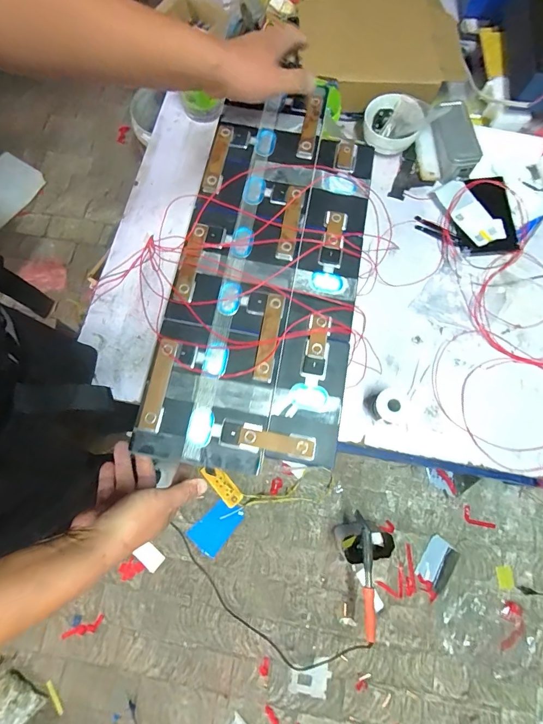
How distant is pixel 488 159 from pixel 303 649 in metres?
1.387

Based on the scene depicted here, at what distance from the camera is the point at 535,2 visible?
674 mm

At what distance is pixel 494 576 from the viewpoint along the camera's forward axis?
3.848 feet

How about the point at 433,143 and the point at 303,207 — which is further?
the point at 433,143

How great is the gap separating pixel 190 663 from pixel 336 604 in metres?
0.485

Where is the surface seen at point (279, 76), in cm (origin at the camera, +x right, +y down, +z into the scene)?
(0.9, -33.1, 41.7)

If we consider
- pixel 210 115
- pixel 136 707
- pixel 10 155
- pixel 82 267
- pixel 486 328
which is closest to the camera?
pixel 486 328

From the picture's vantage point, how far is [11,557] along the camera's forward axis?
317mm

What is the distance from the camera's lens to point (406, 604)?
1.155m

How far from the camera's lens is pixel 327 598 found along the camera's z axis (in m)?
1.162

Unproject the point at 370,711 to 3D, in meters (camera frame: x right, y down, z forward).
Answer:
(0.297, 1.051, 1.081)

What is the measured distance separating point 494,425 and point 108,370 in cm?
66.0

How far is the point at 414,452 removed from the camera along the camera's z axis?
590 mm

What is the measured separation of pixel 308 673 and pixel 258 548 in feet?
1.238

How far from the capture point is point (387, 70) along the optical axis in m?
0.851

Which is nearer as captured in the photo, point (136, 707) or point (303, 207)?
point (303, 207)

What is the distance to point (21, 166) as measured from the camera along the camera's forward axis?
1606 mm

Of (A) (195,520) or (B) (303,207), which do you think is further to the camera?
(A) (195,520)

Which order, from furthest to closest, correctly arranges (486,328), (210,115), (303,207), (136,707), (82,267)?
(82,267) → (136,707) → (210,115) → (486,328) → (303,207)

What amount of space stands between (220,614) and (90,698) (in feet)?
1.450

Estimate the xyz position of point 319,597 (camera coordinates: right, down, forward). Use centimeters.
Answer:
(15.6, 76.1, 116.3)

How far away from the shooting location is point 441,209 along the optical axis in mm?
696

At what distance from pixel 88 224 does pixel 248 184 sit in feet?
4.401
